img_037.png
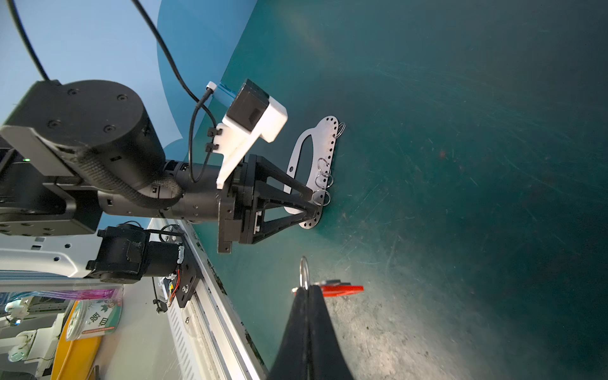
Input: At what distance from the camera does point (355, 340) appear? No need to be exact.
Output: The picture puts point (355, 340) at a depth of 8 in.
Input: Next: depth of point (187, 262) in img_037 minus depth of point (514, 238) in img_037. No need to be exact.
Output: The depth gap between point (514, 238) in img_037 and the farther point (187, 262) in img_037 is 11 in.
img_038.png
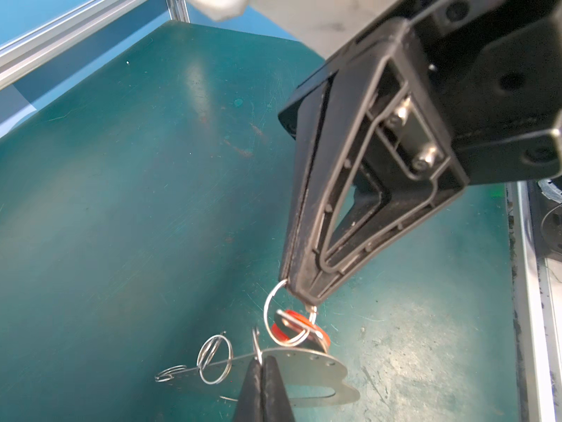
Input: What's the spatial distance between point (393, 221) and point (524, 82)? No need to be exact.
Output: The straight-line distance between point (393, 221) and point (524, 82) is 2 in.
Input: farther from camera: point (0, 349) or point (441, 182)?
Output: Of point (0, 349) and point (441, 182), the one farther from the camera is point (0, 349).
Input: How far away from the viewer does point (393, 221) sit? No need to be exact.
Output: Point (393, 221) lies at roughly 4 in from the camera.
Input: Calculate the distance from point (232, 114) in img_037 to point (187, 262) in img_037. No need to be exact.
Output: The direct distance between point (232, 114) in img_037 and point (187, 262) in img_037 works out to 15 in.
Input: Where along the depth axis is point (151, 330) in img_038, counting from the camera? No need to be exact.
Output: The camera is separated from point (151, 330) in img_038 by 8 in.
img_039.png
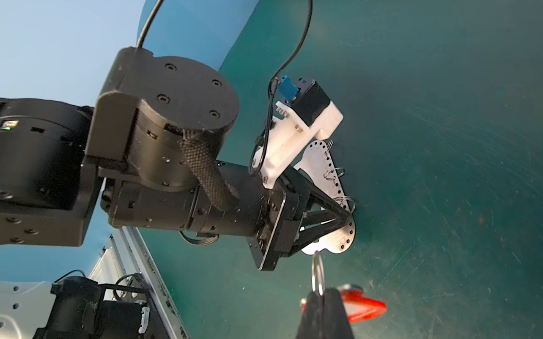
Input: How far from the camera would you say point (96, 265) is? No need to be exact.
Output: Point (96, 265) appears at a camera distance of 31 in.
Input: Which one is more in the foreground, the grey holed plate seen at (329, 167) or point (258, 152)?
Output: Between point (258, 152) and the grey holed plate seen at (329, 167), the nearer to the camera turns out to be point (258, 152).
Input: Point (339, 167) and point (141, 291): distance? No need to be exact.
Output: A straight line from point (339, 167) to point (141, 291) would be 16 in long.
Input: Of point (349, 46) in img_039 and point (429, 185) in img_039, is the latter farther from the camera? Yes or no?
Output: No
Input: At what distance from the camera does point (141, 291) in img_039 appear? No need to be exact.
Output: The z-distance from the camera to point (141, 291) in img_039 is 22 in.
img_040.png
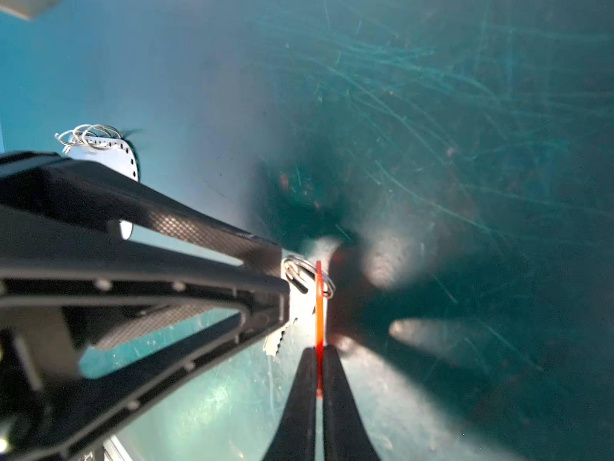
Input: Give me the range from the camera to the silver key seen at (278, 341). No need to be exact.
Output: The silver key seen at (278, 341) appears at a camera distance of 5 in.
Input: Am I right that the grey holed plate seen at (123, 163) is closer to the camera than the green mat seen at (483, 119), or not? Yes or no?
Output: No
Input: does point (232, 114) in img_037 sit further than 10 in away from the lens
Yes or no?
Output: No
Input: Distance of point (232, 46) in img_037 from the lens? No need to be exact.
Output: Point (232, 46) in img_037 appears at a camera distance of 27 in.
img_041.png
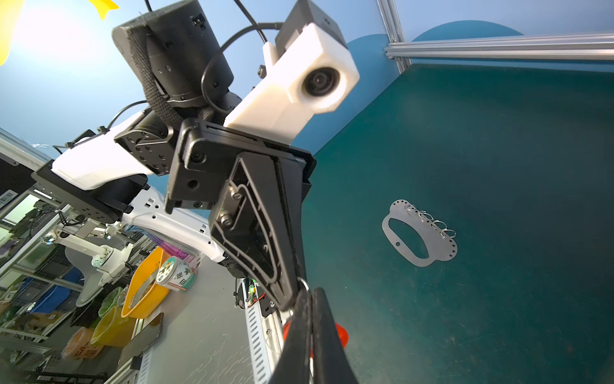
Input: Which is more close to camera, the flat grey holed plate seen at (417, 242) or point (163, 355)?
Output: Comparing the flat grey holed plate seen at (417, 242) and point (163, 355), the smaller distance from the camera belongs to the flat grey holed plate seen at (417, 242).
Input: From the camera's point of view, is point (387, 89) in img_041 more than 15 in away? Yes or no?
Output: Yes
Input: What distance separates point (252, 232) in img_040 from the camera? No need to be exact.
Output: The z-distance from the camera to point (252, 232) in img_040 is 5 in.
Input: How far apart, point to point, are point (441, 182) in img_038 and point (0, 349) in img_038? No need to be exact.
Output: As the crow flies, point (441, 182) in img_038 to point (0, 349) in img_038 is 14 in.
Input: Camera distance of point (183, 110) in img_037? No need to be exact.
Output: Point (183, 110) in img_037 sits 26 in from the camera.
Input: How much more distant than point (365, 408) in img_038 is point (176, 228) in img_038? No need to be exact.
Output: Behind point (365, 408) in img_038, at a greater camera distance, sits point (176, 228) in img_038, by 3 in.
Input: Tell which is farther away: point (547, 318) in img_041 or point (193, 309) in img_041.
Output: Of point (547, 318) in img_041 and point (193, 309) in img_041, the one with the larger depth is point (193, 309) in img_041.
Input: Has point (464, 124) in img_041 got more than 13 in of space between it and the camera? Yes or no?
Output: Yes
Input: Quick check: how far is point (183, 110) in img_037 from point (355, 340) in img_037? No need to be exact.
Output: From point (183, 110) in img_037 to point (355, 340) in img_037 it is 28 in.
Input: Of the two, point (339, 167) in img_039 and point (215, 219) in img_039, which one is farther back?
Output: Looking at point (339, 167) in img_039 and point (215, 219) in img_039, the one further back is point (339, 167) in img_039.
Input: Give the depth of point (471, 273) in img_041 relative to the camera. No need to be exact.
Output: Measured from the camera, point (471, 273) in img_041 is 13 in away.
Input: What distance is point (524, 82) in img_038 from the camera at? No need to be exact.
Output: Point (524, 82) in img_038 appears at a camera distance of 3 in.
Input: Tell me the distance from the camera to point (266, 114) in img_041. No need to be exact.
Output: In camera coordinates, point (266, 114) in img_041 has a depth of 5 in.
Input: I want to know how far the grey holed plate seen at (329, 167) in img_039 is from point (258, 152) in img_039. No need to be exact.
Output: Point (258, 152) in img_039 lies at a distance from the grey holed plate seen at (329, 167) in img_039 of about 5 in.
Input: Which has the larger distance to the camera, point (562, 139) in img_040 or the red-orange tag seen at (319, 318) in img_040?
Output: Of point (562, 139) in img_040 and the red-orange tag seen at (319, 318) in img_040, the one sitting further away is the red-orange tag seen at (319, 318) in img_040.
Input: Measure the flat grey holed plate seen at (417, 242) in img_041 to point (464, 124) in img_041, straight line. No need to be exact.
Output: Between the flat grey holed plate seen at (417, 242) in img_041 and point (464, 124) in img_041, the distance is 12 in.
